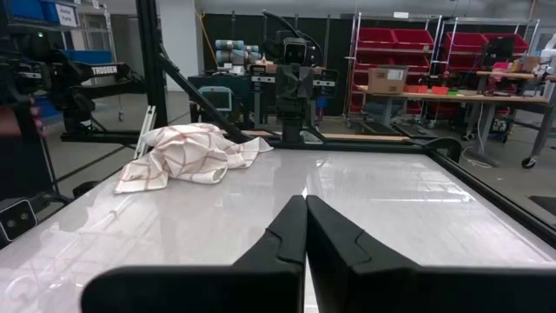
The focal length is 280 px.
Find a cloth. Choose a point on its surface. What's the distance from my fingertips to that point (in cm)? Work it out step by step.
Where the fingertips would meet: pixel (305, 205), depth ≈ 10.9 cm
Cloth: pixel (194, 156), depth ≈ 54.3 cm
Forward = object depth - fingertip depth = 54.3 - 10.9 = 43.4 cm
Right of the fingertips ≈ -17.2 cm
Down from the fingertips ≈ -2.2 cm
Total distance = sqrt(forward^2 + right^2 + down^2) = sqrt(43.4^2 + (-17.2)^2 + (-2.2)^2) = 46.7 cm
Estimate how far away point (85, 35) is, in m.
3.658
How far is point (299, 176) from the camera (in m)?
0.589
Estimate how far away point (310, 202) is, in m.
0.099
